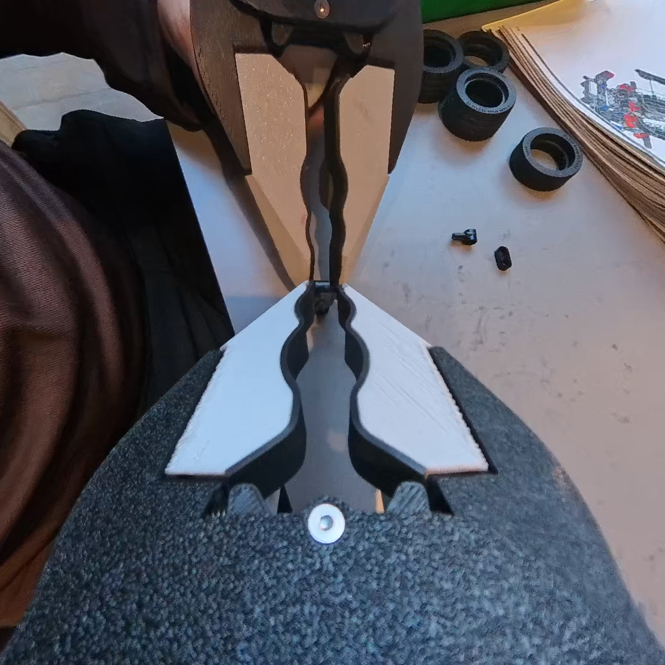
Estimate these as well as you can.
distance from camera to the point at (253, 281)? Approx. 0.19 m.
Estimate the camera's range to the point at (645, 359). Approx. 0.20 m.
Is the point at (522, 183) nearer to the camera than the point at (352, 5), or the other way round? The point at (352, 5).
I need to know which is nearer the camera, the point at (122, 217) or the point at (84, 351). The point at (84, 351).
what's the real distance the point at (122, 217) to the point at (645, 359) Approx. 0.41 m.
